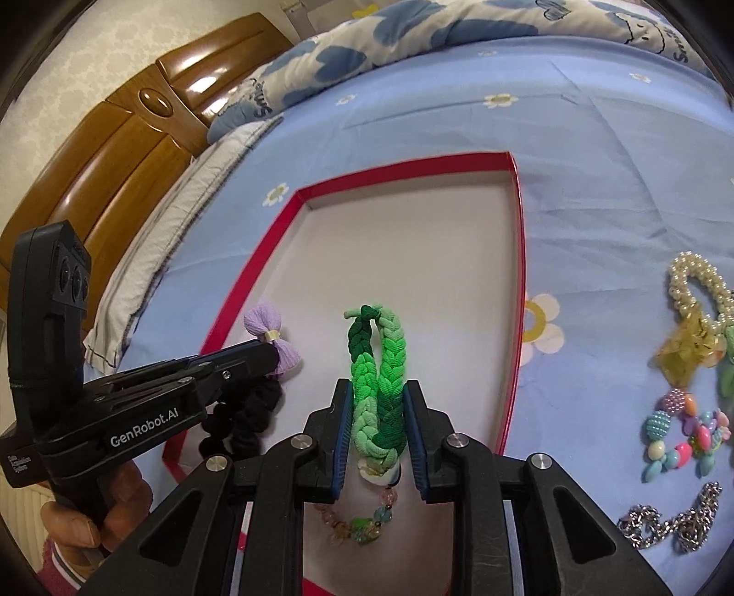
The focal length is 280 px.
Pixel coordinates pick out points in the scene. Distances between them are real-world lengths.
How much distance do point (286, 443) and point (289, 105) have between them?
2.875 ft

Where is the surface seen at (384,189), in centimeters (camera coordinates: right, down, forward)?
(1.0, -11.1, 23.4)

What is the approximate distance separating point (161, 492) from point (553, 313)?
34.2 centimetres

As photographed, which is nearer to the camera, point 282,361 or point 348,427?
point 348,427

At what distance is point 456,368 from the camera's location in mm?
135

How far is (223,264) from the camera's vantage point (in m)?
0.309

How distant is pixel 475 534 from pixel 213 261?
38.9 centimetres

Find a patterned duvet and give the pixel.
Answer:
[413, 32]

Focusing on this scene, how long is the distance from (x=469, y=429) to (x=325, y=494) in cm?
7.7

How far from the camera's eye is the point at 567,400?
0.337ft

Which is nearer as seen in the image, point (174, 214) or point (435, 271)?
point (435, 271)

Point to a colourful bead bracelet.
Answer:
(683,435)

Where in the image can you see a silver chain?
(670, 523)

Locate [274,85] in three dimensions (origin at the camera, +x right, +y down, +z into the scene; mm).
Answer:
(-287, -666, 581)

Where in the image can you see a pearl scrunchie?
(697, 288)

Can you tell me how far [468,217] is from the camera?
0.182 metres

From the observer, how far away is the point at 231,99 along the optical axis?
648 millimetres

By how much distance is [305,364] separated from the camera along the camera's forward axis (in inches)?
6.97

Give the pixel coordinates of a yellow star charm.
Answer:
(688, 358)

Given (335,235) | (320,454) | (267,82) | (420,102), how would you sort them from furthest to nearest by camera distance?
(267,82)
(420,102)
(335,235)
(320,454)

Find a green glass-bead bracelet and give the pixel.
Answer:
[362,527]

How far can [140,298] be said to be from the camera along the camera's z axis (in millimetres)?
400

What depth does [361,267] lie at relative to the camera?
0.659ft
